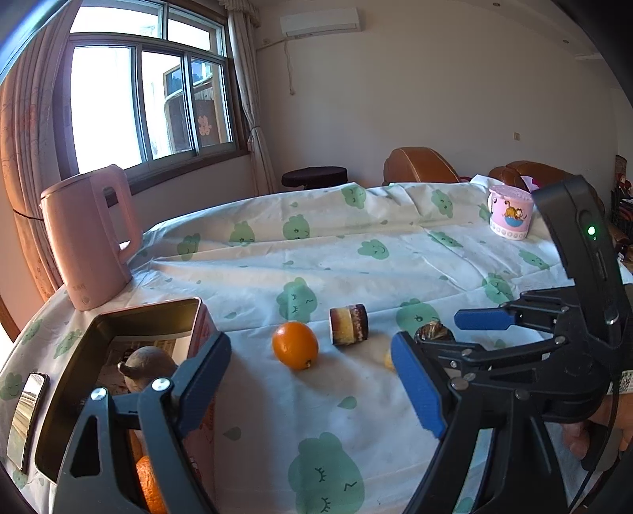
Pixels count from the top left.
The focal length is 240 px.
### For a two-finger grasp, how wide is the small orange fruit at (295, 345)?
1.5 inches.

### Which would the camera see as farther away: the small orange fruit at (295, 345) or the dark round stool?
The dark round stool.

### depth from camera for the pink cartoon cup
11.9 inches.

